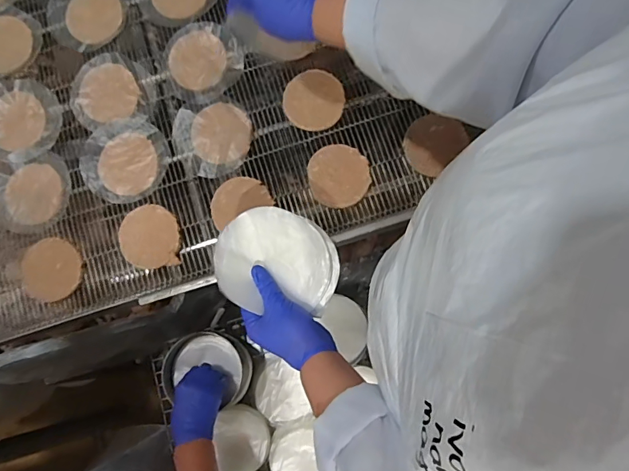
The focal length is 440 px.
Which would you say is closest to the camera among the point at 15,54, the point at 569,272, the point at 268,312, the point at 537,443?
the point at 537,443

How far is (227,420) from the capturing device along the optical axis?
2.586 feet

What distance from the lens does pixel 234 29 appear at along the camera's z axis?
65.1 centimetres

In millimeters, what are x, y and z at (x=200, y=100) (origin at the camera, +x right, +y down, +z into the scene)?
(-159, -187, 637)

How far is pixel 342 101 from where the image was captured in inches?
24.46

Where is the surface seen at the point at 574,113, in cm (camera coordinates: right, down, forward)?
(11.3, -5.2, 19.4)

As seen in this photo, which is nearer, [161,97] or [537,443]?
[537,443]

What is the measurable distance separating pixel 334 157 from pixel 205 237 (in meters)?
0.205

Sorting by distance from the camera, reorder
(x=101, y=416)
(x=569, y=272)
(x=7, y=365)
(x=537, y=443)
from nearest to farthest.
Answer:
(x=537, y=443) → (x=569, y=272) → (x=7, y=365) → (x=101, y=416)

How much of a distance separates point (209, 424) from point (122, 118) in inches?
19.32

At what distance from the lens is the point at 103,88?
2.150 feet

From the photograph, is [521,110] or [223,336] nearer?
[521,110]

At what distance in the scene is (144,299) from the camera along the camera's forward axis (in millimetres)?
587

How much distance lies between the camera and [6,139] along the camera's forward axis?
0.651 meters

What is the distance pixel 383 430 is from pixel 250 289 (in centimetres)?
21.5

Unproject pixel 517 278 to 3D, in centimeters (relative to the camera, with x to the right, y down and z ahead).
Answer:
(8.1, 1.8, 17.5)

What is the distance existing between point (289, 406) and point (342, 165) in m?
0.499

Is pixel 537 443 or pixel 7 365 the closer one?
pixel 537 443

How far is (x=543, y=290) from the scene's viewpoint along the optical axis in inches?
6.14

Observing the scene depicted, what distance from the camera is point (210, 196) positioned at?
2.013 ft

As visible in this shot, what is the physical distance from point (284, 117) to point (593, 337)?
1.812 ft

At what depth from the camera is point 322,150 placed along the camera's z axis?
60.2 centimetres

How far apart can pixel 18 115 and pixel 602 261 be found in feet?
2.475
